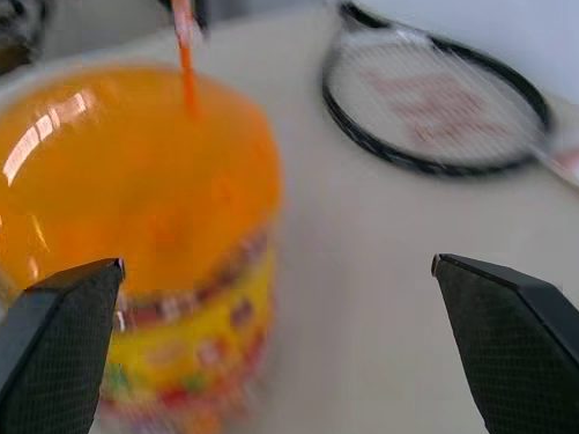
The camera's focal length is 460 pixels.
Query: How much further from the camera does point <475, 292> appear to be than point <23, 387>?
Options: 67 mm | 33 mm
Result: 33 mm
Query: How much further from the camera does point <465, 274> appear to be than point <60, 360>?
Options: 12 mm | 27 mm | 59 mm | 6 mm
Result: 27 mm
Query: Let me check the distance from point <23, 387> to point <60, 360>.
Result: 11 mm
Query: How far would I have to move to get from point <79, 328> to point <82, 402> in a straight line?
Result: 13 mm
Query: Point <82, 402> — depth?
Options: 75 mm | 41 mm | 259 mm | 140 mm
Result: 75 mm
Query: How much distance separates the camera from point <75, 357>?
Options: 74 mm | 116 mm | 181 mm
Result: 74 mm
